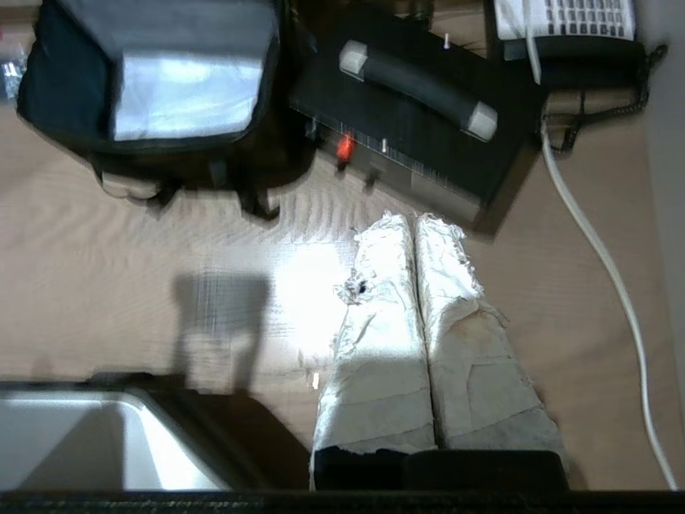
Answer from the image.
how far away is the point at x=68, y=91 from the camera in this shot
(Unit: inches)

24.9 in from the camera.

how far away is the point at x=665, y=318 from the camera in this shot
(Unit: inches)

23.7 in from the camera.

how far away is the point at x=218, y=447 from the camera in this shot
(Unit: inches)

17.5 in from the camera.

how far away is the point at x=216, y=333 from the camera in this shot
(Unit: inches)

25.9 in from the camera.

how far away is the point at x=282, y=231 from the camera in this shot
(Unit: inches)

26.7 in from the camera.

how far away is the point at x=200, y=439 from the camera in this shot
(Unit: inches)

16.7 in from the camera.

